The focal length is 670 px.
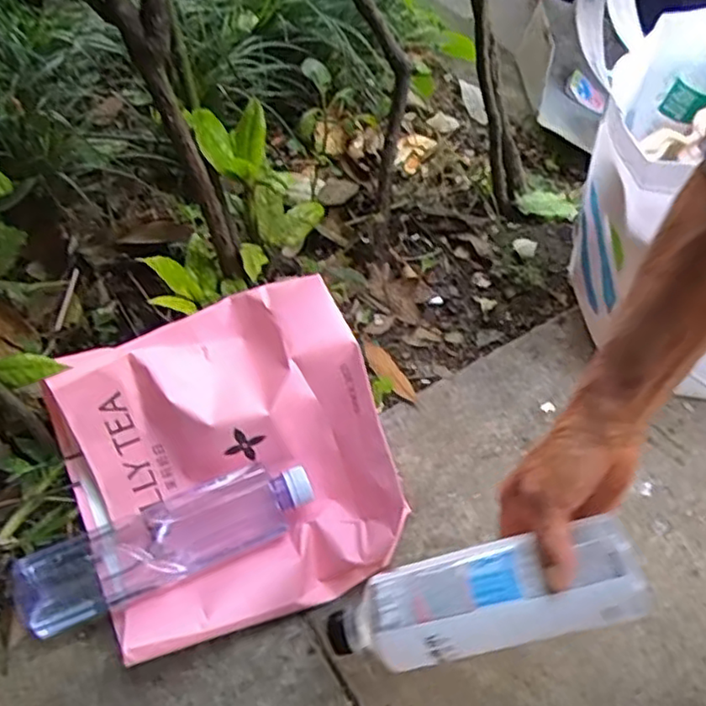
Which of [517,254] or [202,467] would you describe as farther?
[517,254]

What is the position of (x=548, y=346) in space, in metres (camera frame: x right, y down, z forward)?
(0.212, -0.007, 0.728)

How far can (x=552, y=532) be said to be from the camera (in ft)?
1.377

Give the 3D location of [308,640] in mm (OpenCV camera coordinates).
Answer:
(-35, 231, 539)

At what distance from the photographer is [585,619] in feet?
1.386

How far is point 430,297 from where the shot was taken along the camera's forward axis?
0.761 meters

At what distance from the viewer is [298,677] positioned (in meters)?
0.522

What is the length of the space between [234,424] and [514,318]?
0.356m

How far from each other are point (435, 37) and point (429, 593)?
2.384 ft

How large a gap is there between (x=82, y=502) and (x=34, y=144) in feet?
1.385

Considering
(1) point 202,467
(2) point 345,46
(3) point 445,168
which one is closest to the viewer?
(1) point 202,467

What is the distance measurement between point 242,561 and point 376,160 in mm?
542

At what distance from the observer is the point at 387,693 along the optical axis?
51.9 cm

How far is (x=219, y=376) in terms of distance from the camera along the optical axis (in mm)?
575

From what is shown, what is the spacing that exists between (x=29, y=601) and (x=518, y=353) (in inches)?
20.18

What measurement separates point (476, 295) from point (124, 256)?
39.7 cm

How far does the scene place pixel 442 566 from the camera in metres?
0.463

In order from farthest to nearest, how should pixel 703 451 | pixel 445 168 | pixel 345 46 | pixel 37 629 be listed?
pixel 445 168 > pixel 345 46 > pixel 703 451 > pixel 37 629

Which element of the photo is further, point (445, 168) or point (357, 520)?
point (445, 168)

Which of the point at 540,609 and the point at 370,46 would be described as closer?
the point at 540,609

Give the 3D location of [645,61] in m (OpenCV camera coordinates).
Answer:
(0.291, -0.289, 0.665)

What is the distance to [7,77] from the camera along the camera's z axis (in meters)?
0.740

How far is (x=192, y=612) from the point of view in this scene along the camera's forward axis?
51.5 cm
